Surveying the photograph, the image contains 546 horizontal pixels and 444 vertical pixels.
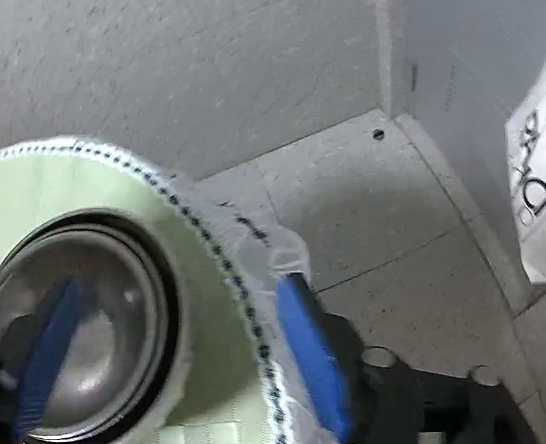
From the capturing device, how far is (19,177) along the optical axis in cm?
32.2

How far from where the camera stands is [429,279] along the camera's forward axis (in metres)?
1.110

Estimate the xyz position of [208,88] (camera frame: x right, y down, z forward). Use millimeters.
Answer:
(-187, -403, 1128)

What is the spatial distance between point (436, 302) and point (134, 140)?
42.24 inches

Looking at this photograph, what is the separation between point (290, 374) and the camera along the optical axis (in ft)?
0.690

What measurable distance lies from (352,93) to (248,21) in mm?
505

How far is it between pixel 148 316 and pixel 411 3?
3.802ft

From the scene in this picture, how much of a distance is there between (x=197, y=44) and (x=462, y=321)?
43.13 inches

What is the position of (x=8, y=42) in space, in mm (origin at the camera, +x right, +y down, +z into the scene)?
(-660, -457, 755)

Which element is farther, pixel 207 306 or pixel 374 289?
pixel 374 289

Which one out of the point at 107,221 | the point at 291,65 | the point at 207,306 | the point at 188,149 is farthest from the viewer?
the point at 188,149

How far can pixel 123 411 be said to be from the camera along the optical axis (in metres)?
0.149

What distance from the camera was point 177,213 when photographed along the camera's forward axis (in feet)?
0.877

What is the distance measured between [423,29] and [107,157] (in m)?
1.054

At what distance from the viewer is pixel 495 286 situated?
1.047 m

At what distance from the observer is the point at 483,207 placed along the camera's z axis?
3.696ft

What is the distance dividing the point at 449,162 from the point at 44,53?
4.276 feet

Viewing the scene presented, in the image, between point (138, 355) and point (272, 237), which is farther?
point (272, 237)

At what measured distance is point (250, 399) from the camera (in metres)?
0.203

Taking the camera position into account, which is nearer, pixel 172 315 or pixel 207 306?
pixel 172 315

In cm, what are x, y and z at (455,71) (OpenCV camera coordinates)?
(53.5, -39.3, 96.1)

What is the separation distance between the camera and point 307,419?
0.654 feet

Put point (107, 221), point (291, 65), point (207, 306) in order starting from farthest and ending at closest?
point (291, 65), point (207, 306), point (107, 221)
